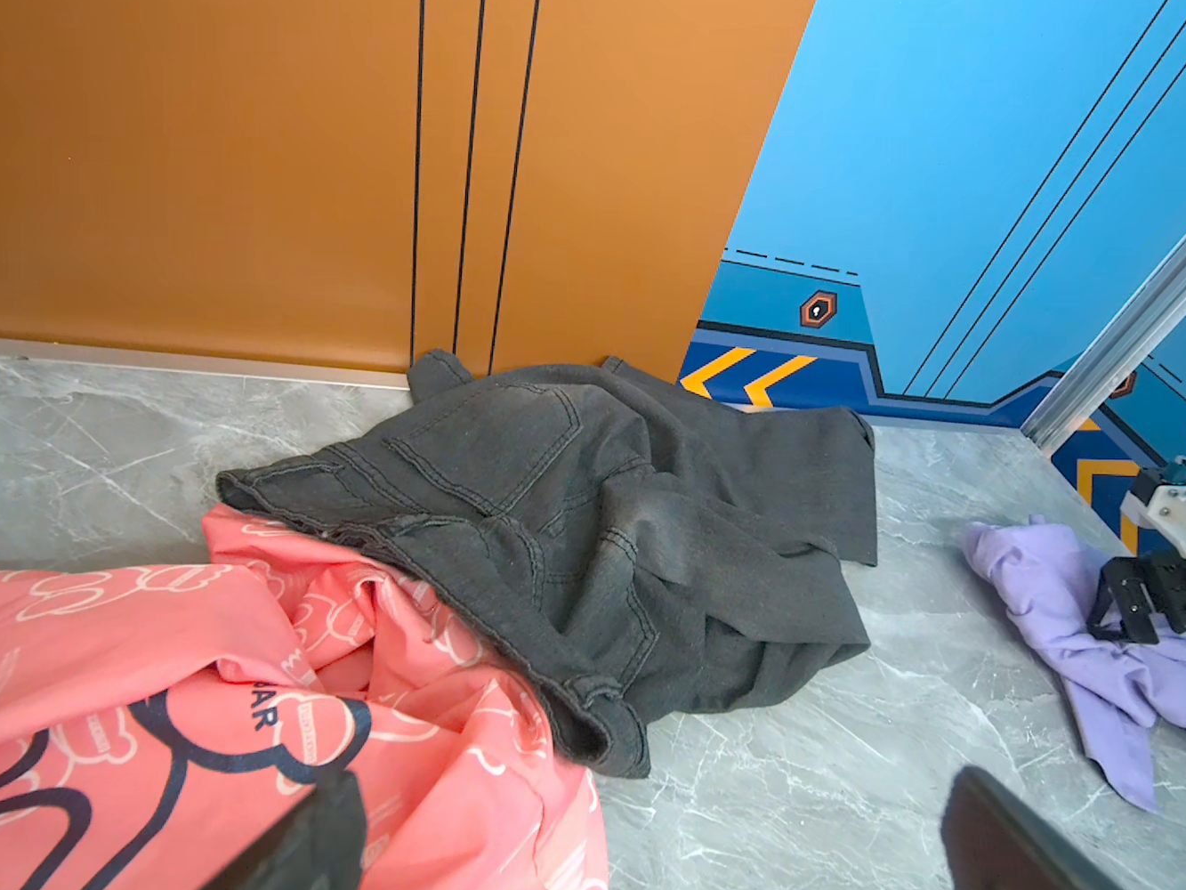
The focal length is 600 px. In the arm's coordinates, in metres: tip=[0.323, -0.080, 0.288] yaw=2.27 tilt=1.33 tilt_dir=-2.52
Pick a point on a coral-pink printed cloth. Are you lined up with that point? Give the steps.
Coral-pink printed cloth: pixel (60, 678)
Spot straight below the gripper: below the picture
Error right in the picture ≈ -0.169 m
Error up in the picture ≈ 0.071 m
Picture right, in the arm's axes = (cos(yaw), sin(yaw)) = (cos(2.27), sin(2.27)) = (-0.644, 0.765)
Picture up, in the arm's axes = (-sin(yaw), cos(yaw)) = (-0.765, -0.644)
Move = error right × picture right + error up × picture up = -0.169 × (-0.644, 0.765) + 0.071 × (-0.765, -0.644) = (0.055, -0.175) m
Target = tip + move = (0.323, -0.080) + (0.055, -0.175) = (0.378, -0.255) m
Distance to move = √(0.055² + (-0.175)²) = 0.183 m
Lined up (within 0.02 m)? 0.183 ≥ 0.02, so no
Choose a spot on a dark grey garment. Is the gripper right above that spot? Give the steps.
Dark grey garment: pixel (567, 509)
Spot straight below the gripper: below the picture
Error right in the picture ≈ -0.002 m
Error up in the picture ≈ 0.264 m
Picture right, in the arm's axes = (cos(yaw), sin(yaw)) = (cos(2.27), sin(2.27)) = (-0.644, 0.765)
Picture up, in the arm's axes = (-sin(yaw), cos(yaw)) = (-0.765, -0.644)
Move = error right × picture right + error up × picture up = -0.002 × (-0.644, 0.765) + 0.264 × (-0.765, -0.644) = (-0.201, -0.172) m
Target = tip + move = (0.323, -0.080) + (-0.201, -0.172) = (0.122, -0.252) m
Distance to move = √((-0.201)² + (-0.172)²) = 0.265 m
Lined up (within 0.02 m)? 0.265 ≥ 0.02, so no
